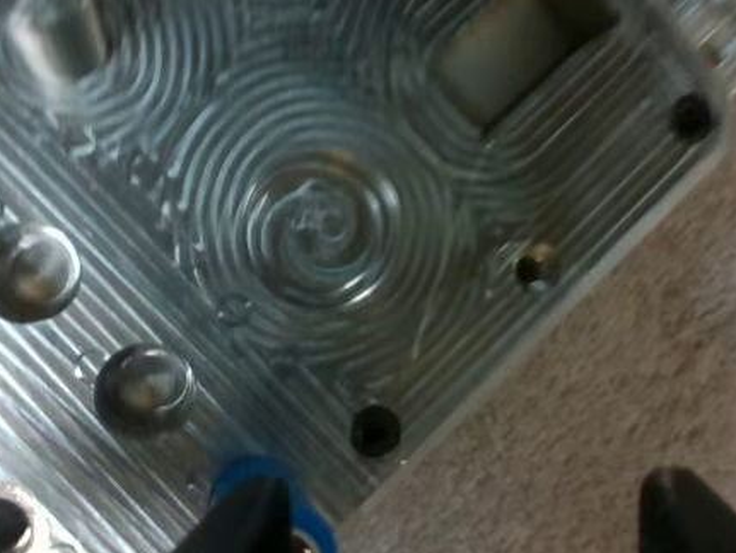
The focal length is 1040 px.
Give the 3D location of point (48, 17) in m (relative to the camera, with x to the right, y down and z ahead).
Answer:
(-0.047, -0.038, 0.154)

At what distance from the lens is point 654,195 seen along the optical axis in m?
0.22

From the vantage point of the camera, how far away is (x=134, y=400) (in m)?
0.20

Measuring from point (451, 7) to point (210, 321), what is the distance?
3.14 inches

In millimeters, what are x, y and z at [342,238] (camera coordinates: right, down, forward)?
(-5, -8, 208)

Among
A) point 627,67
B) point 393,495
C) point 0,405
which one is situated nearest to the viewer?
point 0,405

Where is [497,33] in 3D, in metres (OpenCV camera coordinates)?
(0.027, -0.051, 0.216)

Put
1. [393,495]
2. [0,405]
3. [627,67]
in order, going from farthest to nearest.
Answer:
[393,495] > [627,67] > [0,405]

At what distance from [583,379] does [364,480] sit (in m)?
0.09

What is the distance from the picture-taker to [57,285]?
19.7cm

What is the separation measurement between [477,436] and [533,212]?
8.1 centimetres

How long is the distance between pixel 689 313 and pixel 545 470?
0.06 m

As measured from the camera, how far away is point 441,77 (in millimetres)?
211

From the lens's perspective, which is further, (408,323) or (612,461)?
(612,461)

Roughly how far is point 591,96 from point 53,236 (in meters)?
0.11

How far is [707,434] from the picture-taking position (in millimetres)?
290

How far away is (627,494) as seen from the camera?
28.5 centimetres

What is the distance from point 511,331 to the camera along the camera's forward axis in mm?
217

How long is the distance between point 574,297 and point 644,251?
0.07m

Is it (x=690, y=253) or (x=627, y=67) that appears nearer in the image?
(x=627, y=67)

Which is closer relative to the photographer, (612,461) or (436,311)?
(436,311)

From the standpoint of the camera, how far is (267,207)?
0.20 metres

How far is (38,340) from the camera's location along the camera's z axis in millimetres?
196
